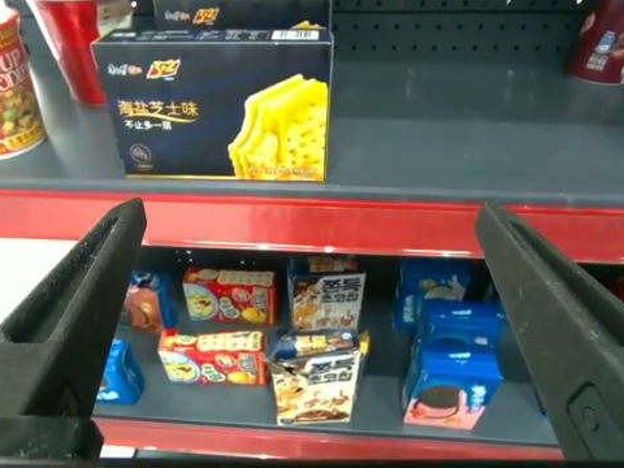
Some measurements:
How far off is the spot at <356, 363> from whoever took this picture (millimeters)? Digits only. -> 527
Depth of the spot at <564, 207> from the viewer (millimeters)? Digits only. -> 331
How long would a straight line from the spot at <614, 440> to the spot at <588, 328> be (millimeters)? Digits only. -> 20
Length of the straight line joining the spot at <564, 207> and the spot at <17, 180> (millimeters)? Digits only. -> 429
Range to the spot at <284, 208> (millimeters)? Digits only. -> 326
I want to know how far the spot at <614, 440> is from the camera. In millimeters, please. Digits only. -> 75
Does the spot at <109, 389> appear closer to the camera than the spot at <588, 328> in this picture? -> No.
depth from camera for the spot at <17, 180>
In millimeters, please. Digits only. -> 323
